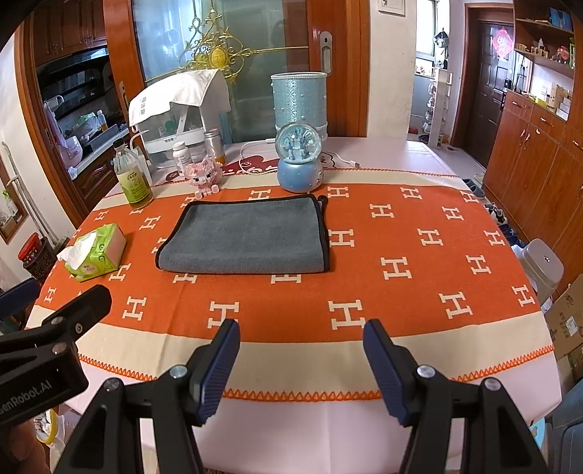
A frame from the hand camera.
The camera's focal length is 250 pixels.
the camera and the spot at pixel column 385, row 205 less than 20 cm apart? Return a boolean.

false

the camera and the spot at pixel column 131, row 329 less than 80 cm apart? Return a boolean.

true

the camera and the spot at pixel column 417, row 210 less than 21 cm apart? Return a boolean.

false

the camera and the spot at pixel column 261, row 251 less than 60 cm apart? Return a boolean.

true

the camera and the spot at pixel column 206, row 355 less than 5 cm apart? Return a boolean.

false

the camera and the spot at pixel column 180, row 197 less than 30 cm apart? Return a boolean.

false

